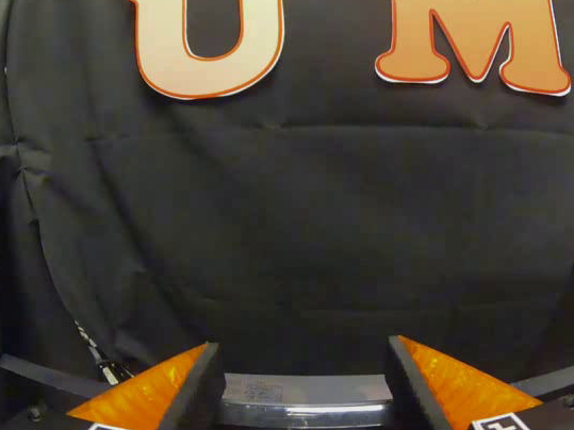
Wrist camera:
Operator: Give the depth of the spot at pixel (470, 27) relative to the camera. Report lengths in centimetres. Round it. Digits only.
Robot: 42
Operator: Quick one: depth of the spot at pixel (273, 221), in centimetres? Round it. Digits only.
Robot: 61
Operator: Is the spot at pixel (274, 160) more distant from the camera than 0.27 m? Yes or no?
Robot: yes
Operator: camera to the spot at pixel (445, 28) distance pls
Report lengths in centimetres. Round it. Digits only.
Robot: 43
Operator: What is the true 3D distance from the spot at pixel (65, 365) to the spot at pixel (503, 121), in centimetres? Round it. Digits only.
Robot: 112
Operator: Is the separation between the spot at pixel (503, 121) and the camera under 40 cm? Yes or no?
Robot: no
